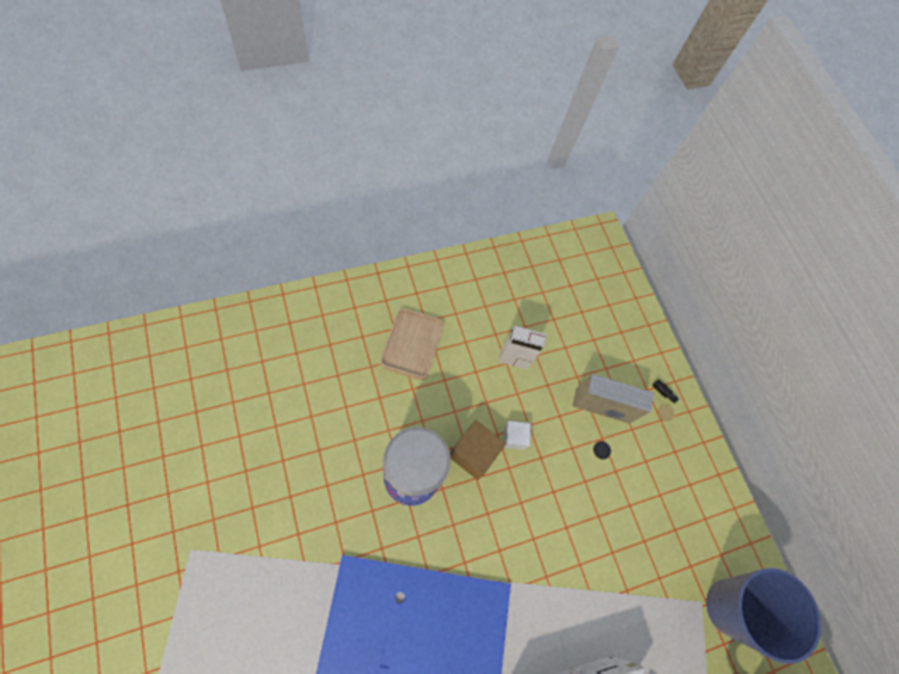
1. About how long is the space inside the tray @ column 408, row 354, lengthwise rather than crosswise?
0.080 meters
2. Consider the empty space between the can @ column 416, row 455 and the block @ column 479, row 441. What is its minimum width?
0.016 meters
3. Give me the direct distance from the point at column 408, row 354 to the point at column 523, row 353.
0.146 meters
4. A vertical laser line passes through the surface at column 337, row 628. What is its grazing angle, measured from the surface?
90°
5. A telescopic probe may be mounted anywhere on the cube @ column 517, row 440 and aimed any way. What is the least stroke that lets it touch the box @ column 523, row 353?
0.077 meters
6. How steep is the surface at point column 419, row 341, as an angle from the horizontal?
0°
